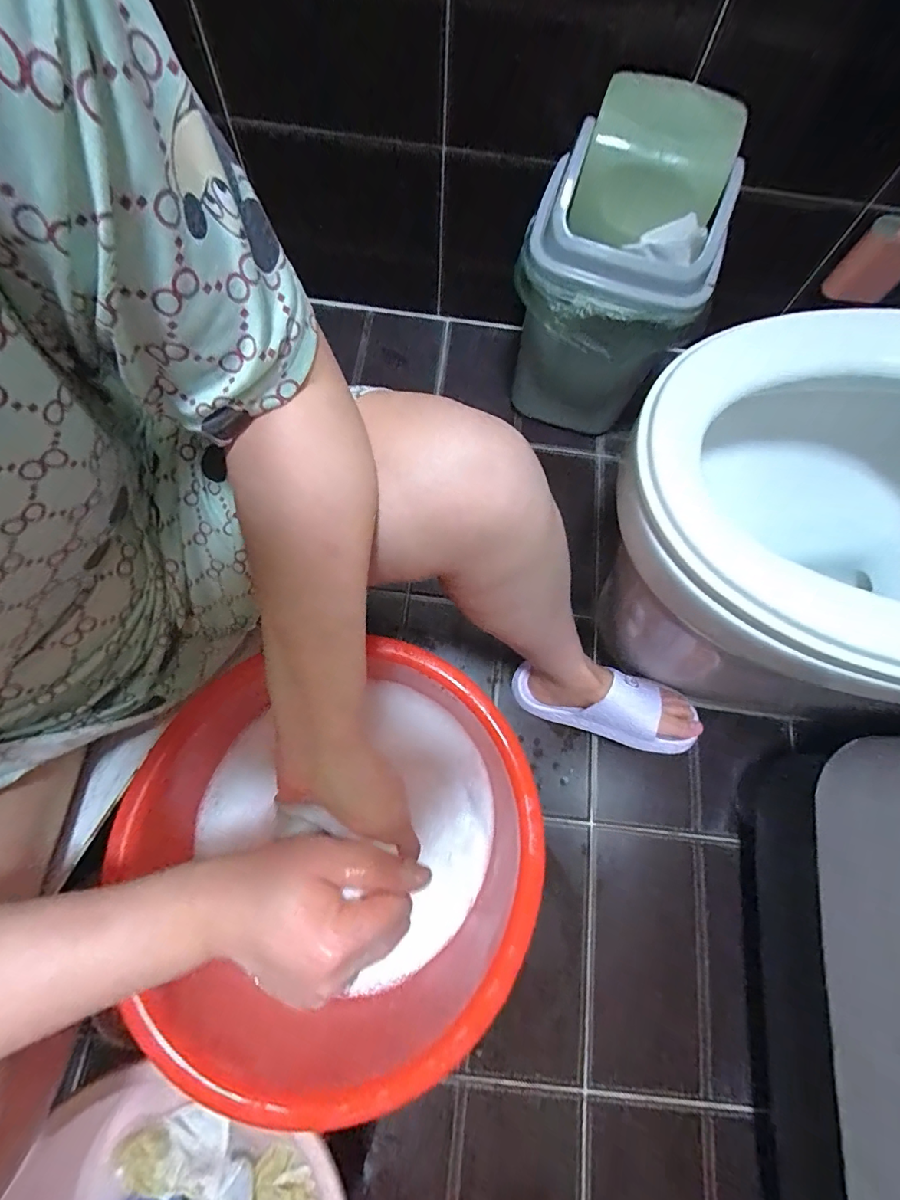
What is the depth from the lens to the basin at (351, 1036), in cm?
44.6
